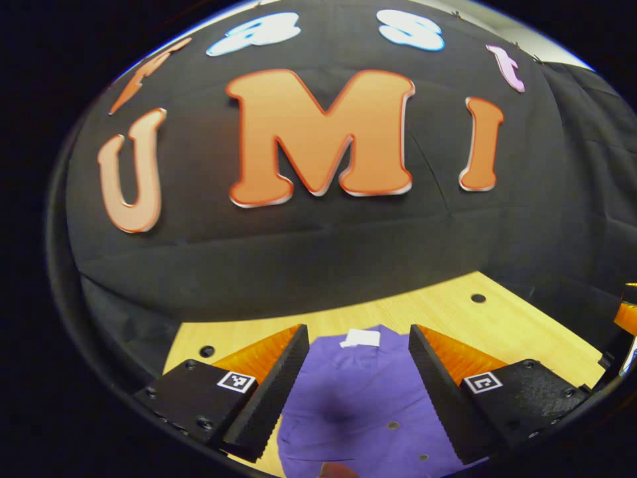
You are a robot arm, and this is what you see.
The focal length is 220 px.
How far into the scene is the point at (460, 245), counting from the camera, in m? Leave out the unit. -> 0.541
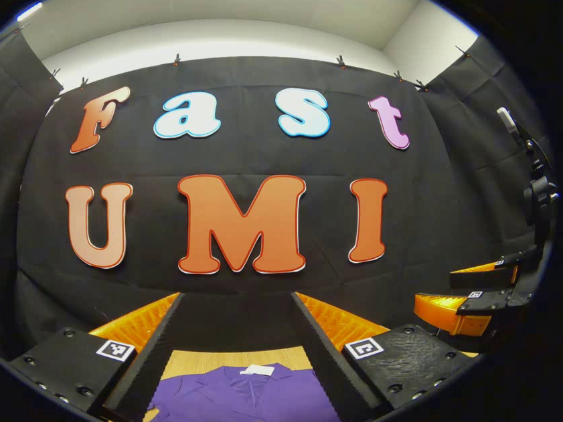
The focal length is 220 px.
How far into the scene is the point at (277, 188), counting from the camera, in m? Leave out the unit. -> 0.661
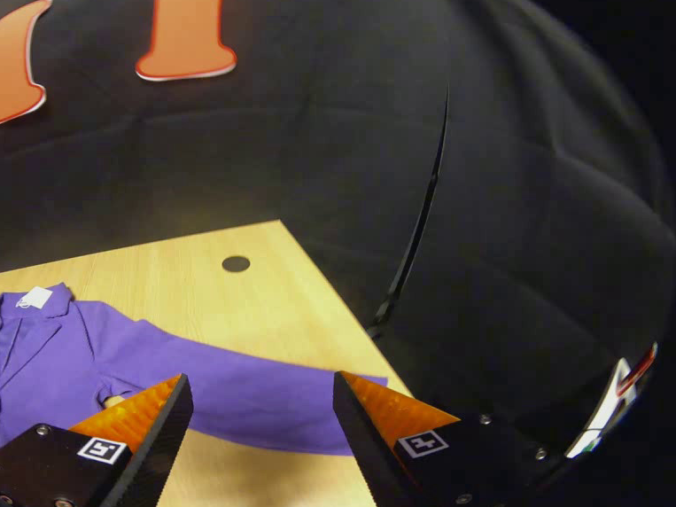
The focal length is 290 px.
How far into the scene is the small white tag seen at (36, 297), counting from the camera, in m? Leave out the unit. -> 0.284
